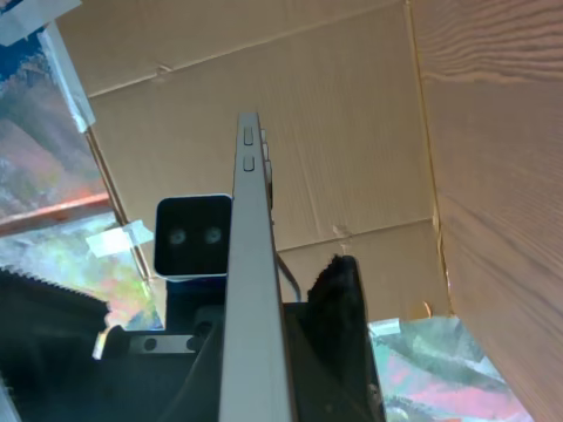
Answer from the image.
As far as I can tell, the surface at (555, 266) is 39.9 centimetres from the camera.
Going straight from the surface at (326, 240) to the surface at (523, 326) covers 34.5 centimetres.
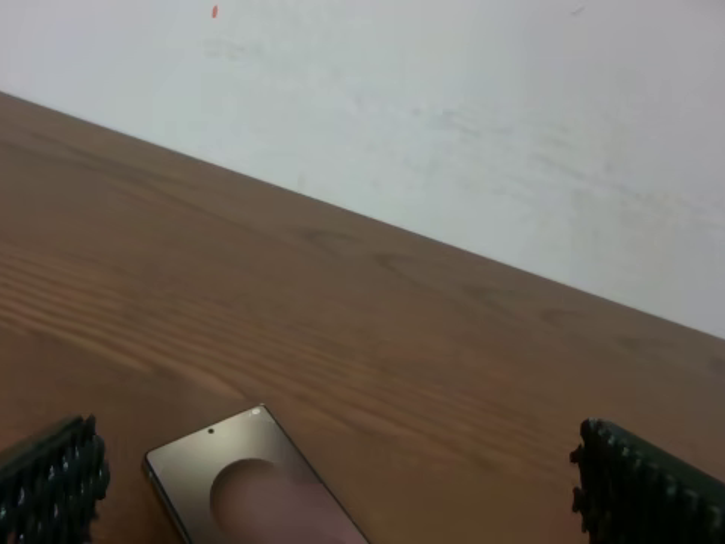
As far as I can tell, the surface at (698, 71) is 53.4 centimetres from the camera.
Going straight from the surface at (401, 85) to the surface at (124, 494) covers 46.3 centimetres.
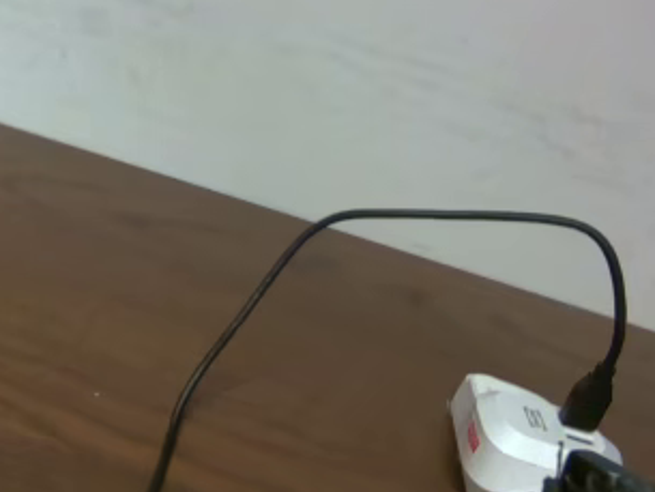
As far as I can tell, the surface at (82, 413) is 32.5 centimetres from the camera.
Going straight from the surface at (200, 364) to the surface at (325, 108) covers 28.3 centimetres.
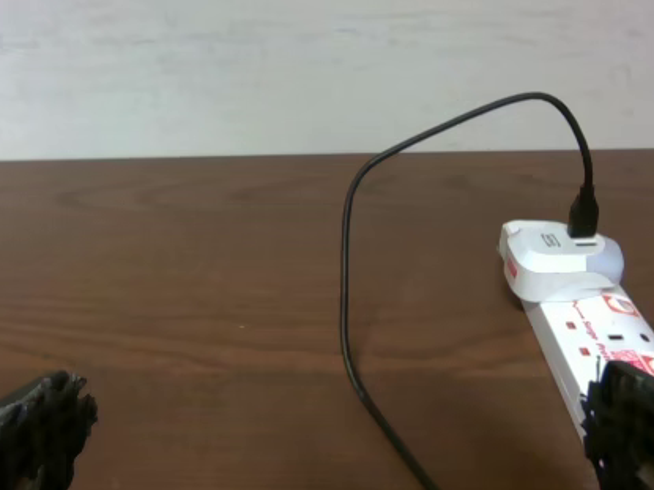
As far as I can tell, the surface at (40, 189) is 57.9 centimetres from the camera.
Going straight from the surface at (591, 101) to the surface at (101, 63) covers 54.2 centimetres.
